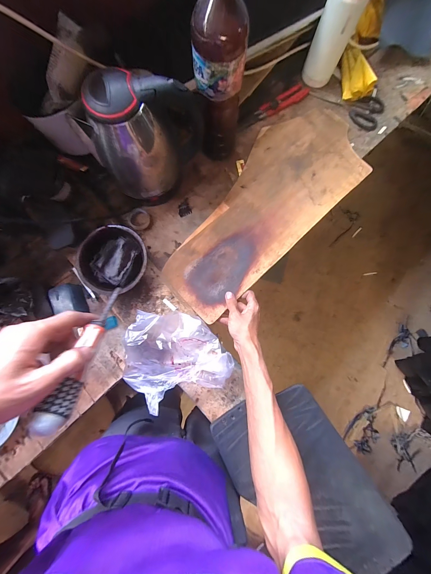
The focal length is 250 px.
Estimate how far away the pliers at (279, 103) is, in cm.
60.8
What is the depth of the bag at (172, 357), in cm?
48.0
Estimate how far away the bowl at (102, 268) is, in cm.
51.9
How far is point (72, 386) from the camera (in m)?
0.265
